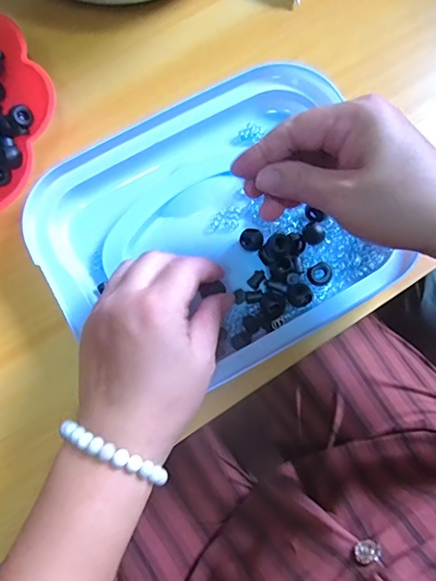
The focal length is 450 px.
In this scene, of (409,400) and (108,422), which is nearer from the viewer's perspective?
(108,422)

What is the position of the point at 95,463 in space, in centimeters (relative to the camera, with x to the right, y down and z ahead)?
(-6.2, 8.8, 22.8)

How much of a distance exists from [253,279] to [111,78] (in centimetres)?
22.6

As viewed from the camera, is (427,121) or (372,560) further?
(427,121)

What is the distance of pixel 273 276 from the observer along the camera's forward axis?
340 mm

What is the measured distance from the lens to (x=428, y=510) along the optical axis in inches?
10.73

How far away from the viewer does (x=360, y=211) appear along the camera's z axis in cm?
24.0

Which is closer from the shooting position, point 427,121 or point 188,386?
point 188,386

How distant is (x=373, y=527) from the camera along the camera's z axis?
27.8 centimetres

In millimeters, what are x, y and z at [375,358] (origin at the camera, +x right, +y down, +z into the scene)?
(142, 62, 407)

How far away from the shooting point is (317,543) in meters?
0.29

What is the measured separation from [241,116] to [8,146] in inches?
7.31

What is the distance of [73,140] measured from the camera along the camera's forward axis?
14.90 inches

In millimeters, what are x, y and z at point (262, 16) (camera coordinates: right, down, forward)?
(41, -257, 423)

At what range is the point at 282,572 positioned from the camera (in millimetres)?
285

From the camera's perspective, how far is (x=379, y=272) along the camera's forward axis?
0.33 meters

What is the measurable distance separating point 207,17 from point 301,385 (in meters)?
0.35

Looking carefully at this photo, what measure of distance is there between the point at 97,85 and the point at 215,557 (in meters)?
0.41

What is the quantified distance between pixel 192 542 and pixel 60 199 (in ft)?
0.98

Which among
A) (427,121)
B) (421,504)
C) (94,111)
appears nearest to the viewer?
(421,504)

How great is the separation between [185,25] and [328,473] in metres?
0.42

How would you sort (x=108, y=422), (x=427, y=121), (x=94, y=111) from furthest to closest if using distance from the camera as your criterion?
(x=427, y=121), (x=94, y=111), (x=108, y=422)

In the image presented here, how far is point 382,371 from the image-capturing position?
0.40 m
